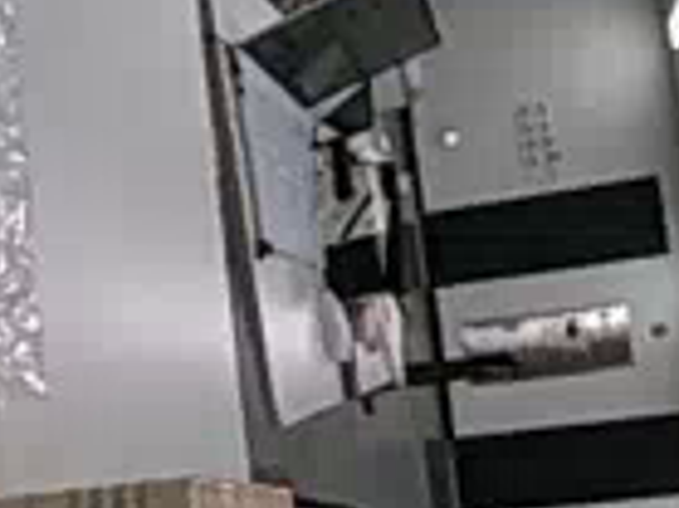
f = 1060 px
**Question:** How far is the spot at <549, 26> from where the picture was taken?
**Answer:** Around 9.53 metres

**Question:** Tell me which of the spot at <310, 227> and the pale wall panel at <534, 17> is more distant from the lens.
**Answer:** The pale wall panel at <534, 17>

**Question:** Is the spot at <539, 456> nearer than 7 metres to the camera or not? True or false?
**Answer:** False

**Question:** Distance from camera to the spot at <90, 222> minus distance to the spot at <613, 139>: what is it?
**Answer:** Around -8.90 metres

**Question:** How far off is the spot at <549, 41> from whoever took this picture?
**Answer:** Around 9.52 metres

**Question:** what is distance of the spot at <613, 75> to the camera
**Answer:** Around 9.43 metres

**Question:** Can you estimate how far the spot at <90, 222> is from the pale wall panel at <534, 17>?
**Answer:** Around 9.47 metres

